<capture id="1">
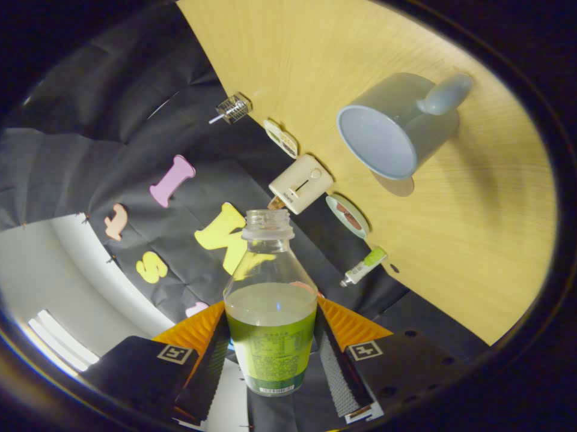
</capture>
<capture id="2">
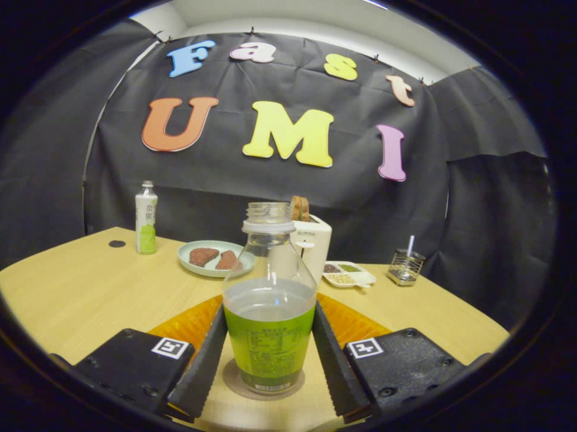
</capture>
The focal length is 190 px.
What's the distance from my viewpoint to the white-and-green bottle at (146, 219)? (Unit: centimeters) 40.7 cm
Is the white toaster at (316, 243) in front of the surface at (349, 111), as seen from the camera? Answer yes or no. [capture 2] yes
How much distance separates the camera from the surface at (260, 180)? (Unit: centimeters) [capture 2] 69.0 cm
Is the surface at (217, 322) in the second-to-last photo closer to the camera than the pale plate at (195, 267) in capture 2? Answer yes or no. yes
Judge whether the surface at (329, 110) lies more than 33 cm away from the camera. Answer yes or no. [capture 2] yes
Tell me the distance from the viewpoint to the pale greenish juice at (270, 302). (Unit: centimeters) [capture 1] 10.0 cm
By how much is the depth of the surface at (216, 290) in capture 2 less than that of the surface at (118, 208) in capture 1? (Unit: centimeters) 47.4 cm
